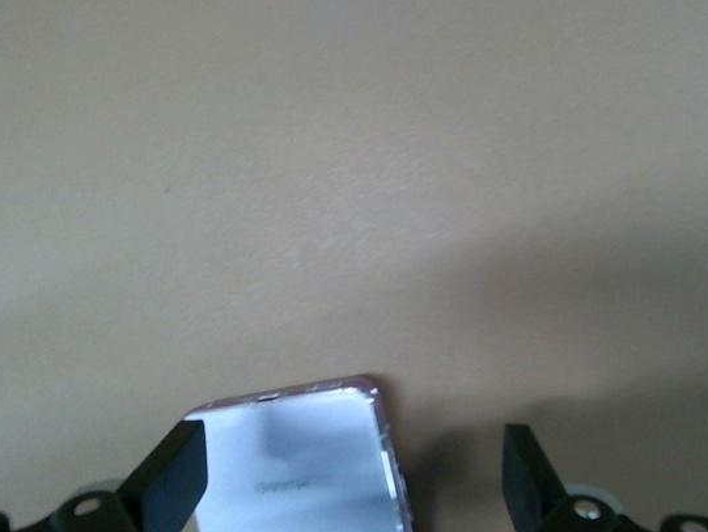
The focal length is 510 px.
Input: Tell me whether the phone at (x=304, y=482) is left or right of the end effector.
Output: Easy: left.
